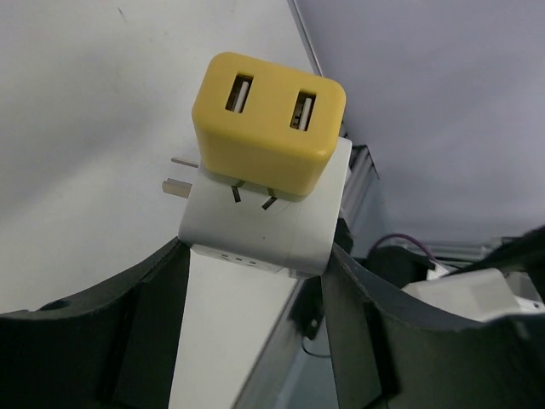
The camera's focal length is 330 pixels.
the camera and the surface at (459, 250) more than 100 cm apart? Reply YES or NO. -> NO.
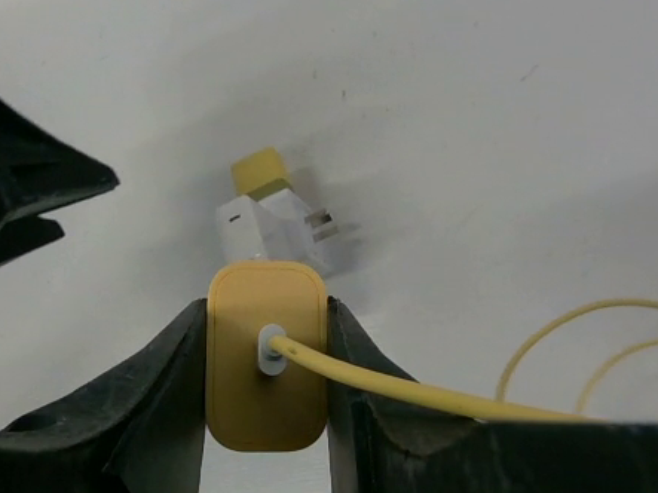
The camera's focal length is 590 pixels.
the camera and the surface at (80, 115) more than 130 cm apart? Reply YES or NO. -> NO.
